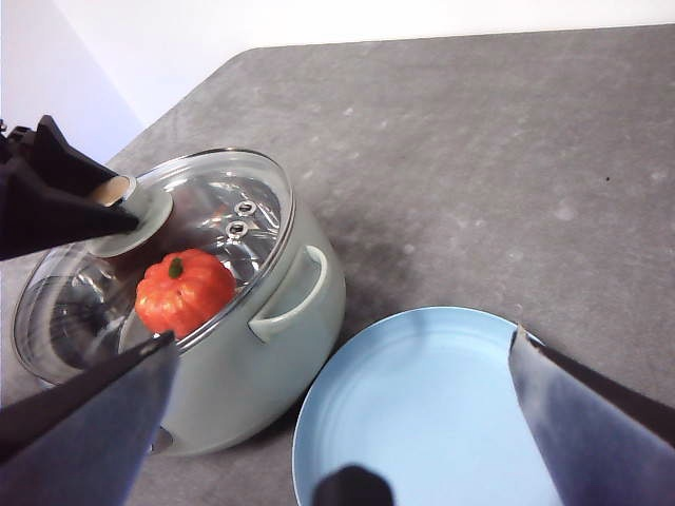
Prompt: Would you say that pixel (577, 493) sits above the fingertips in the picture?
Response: No.

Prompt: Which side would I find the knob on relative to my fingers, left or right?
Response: I'd say left.

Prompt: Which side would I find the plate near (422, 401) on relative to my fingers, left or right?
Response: I'd say right.

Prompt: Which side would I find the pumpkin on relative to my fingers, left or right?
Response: I'd say left.

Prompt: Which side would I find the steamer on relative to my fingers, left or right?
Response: I'd say left.

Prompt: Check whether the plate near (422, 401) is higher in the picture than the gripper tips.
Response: No.

